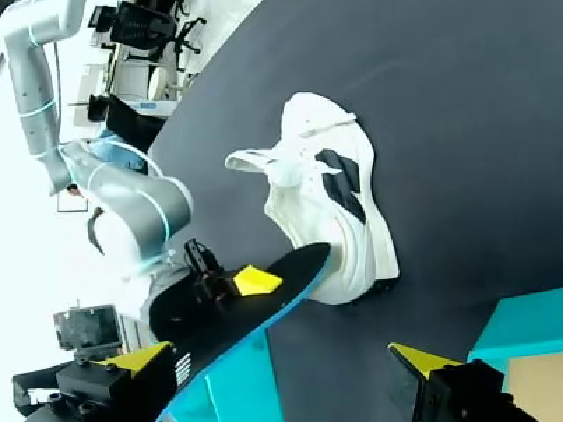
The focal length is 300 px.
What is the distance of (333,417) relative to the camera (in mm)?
395

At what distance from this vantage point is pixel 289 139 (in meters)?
0.35

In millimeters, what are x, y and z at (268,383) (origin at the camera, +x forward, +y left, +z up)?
(496, 24, -329)

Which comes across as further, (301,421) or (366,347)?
(301,421)

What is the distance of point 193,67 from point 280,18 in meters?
2.59

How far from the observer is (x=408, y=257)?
1.059 ft

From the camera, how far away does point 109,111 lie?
67.56 inches

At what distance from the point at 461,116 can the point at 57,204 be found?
341.5cm

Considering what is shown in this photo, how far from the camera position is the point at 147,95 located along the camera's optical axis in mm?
3594

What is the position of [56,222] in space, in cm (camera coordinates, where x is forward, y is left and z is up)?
(247.4, 238.9, -6.6)

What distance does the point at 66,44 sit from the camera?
115.52 inches

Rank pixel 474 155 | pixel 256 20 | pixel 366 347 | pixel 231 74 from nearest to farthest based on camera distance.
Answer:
pixel 474 155
pixel 366 347
pixel 256 20
pixel 231 74

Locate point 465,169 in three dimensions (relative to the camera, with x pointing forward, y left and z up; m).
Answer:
(0.271, -0.197, 0.048)

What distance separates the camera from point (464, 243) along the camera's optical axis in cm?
27.1

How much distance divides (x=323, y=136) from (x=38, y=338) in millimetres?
3292

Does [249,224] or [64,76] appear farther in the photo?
[64,76]

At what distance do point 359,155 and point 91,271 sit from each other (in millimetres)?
3155

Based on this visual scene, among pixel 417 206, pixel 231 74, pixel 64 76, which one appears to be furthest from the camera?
pixel 64 76

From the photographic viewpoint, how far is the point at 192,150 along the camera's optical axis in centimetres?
78.6

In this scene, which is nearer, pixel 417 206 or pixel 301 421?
pixel 417 206

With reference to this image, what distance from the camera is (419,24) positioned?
296mm

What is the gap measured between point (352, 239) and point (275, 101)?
0.32 metres

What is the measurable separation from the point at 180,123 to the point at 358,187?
70.5cm
